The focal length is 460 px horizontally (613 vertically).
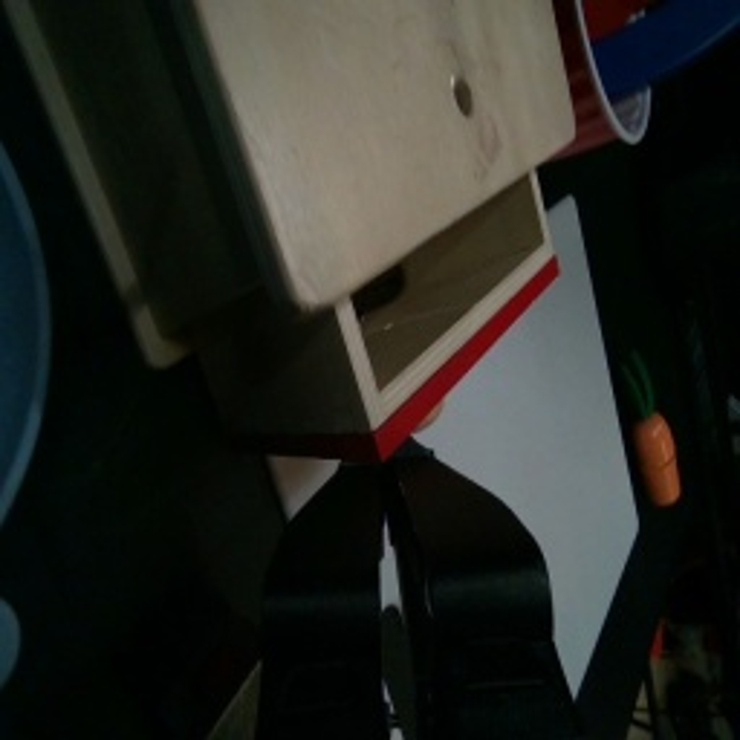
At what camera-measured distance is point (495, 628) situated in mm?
71
